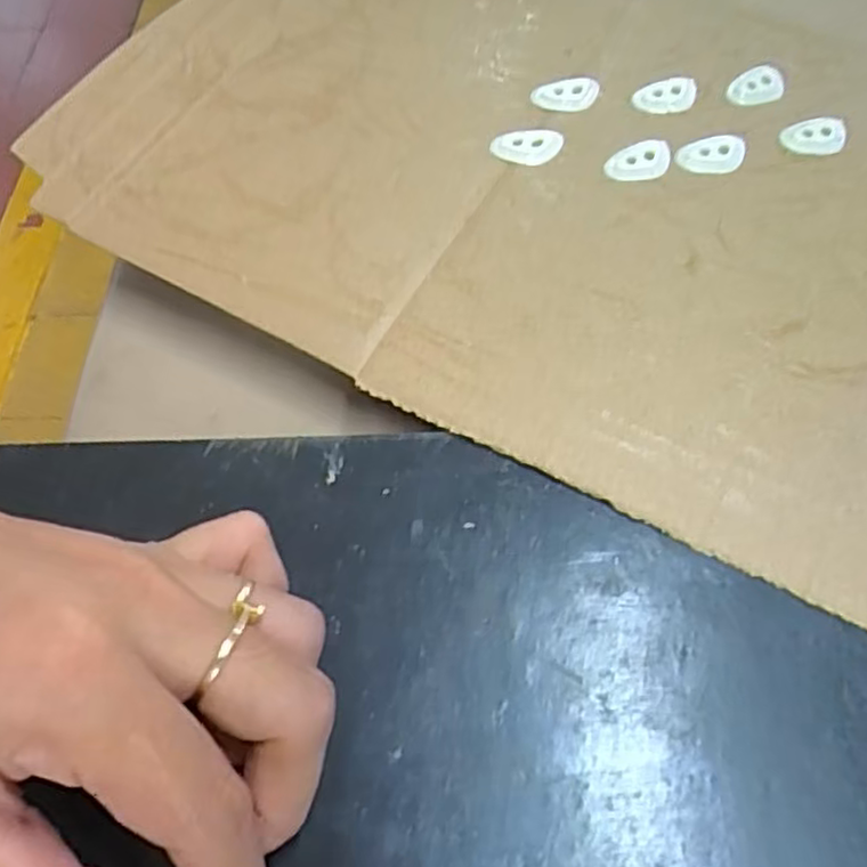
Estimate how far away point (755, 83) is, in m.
0.284
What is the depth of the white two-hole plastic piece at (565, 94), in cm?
28.4
